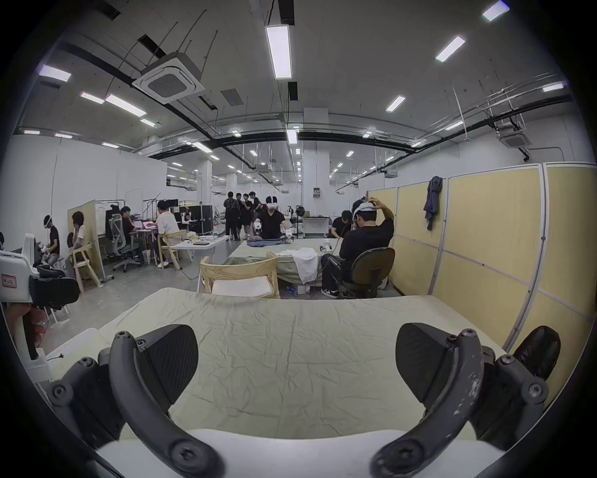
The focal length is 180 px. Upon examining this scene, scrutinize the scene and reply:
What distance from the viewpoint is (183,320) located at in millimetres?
732

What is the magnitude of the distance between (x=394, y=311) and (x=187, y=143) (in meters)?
7.83

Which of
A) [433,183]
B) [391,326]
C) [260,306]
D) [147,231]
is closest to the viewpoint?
[391,326]

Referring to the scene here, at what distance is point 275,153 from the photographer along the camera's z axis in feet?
24.76

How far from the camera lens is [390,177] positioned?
8.88m

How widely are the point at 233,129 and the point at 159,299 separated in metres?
7.02

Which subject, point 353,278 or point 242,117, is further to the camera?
point 242,117

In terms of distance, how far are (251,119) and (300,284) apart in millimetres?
6177

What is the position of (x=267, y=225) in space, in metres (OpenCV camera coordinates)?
(-0.549, -0.251, 3.089)

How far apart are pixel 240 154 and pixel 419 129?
8.74 m

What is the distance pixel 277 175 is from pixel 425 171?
6962 mm

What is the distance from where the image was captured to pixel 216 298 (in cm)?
100.5

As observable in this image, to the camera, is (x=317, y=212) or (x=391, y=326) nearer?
(x=391, y=326)

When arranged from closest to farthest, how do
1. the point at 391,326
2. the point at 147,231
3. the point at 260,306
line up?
the point at 391,326 < the point at 260,306 < the point at 147,231

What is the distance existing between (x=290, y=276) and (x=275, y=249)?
48.1 centimetres

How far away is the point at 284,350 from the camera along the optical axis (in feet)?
2.03

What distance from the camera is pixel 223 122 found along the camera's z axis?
5499mm

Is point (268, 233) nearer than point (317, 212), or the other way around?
point (268, 233)

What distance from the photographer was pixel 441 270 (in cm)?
124.9

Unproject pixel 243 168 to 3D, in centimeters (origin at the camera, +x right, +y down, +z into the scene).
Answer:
(-263.8, -337.3, 769.1)

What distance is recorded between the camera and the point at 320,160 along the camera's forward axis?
20.477ft

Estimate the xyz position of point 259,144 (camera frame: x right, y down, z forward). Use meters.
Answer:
(-1.795, -4.349, 7.245)

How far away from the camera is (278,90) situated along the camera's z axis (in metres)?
3.51
